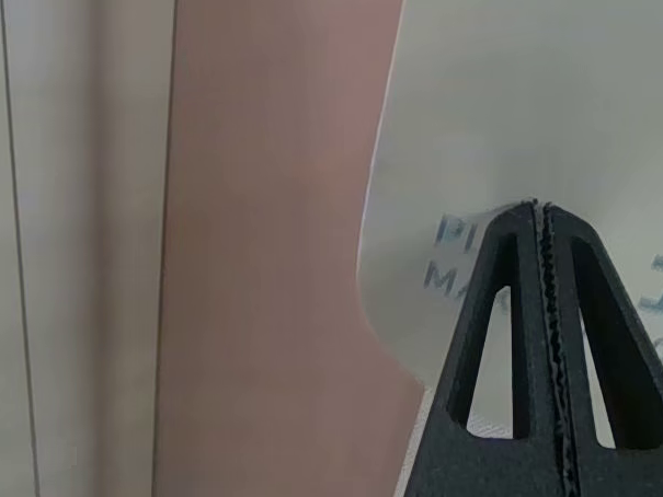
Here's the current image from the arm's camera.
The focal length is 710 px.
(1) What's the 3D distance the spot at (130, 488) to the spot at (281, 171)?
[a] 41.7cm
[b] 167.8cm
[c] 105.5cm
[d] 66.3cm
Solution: [a] 41.7cm
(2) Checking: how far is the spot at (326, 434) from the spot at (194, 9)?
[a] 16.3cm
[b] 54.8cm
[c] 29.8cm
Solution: [c] 29.8cm
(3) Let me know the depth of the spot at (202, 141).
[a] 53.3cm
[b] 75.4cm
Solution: [a] 53.3cm
